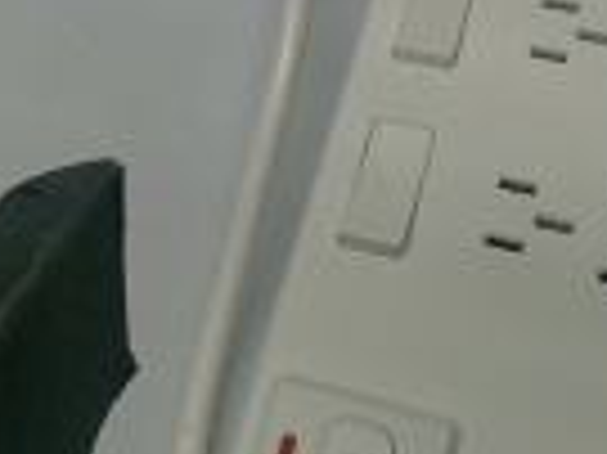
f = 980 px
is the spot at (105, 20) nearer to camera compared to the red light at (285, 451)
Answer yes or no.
no

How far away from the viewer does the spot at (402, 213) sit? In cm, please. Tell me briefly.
Looking through the camera, the spot at (402, 213) is about 20 cm away.

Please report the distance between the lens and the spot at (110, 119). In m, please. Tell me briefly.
From the viewpoint of this photo, the spot at (110, 119) is 0.25 m away.

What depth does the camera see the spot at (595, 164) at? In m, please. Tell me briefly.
The camera sees the spot at (595, 164) at a depth of 0.20 m.

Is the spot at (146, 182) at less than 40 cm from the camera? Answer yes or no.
yes

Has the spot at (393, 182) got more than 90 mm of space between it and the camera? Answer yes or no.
yes

